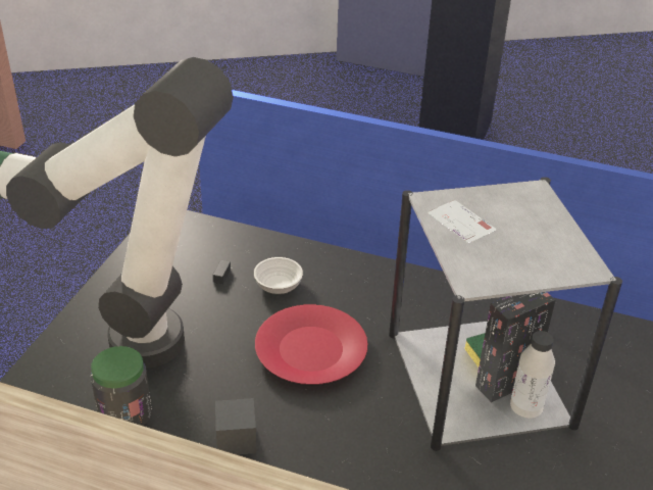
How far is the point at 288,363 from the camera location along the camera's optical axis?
56.00 inches

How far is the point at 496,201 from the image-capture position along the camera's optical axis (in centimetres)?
129.9

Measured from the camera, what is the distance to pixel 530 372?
1.29 meters

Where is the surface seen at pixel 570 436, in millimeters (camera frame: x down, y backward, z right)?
(283, -1326, 361)

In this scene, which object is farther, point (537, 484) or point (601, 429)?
point (601, 429)

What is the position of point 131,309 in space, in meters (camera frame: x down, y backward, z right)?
(0.097, -1.342, -0.292)

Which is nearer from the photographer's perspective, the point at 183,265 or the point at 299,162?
the point at 183,265

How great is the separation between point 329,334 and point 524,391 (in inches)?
13.24

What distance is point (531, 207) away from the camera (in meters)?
1.29

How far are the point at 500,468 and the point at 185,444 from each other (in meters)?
0.64

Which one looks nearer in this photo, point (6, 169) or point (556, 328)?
point (6, 169)

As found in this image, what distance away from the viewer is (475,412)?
4.432 ft

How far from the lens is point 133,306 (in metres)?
1.34

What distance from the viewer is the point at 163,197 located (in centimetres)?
120.7

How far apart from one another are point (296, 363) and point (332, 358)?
0.191 feet

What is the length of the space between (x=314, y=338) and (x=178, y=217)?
1.140ft

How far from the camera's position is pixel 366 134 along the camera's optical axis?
5.766 feet

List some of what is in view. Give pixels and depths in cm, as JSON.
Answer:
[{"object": "bottle", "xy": [534, 376], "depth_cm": 129.2}, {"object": "bowl", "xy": [278, 275], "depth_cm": 159.3}, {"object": "jar", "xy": [121, 385], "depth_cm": 124.6}, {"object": "card", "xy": [461, 221], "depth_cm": 125.8}]
